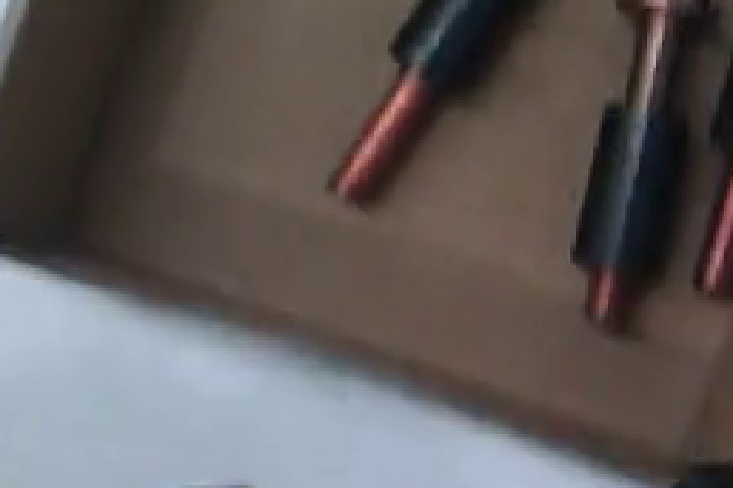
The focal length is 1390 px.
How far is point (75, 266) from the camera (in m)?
0.265
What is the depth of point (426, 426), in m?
0.281
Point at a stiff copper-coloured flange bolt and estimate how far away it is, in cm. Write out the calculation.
Pixel: (640, 164)
Edge pixels: (597, 138), (686, 155)
Apparent size = √((686 - 597)² + (155 - 138)²) = 91 px
Physical size ≈ 1.8 cm
Depth = focal length · physical size / apparent size = 1390 · 1.8 / 91 = 27.5 cm
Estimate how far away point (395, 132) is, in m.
0.282
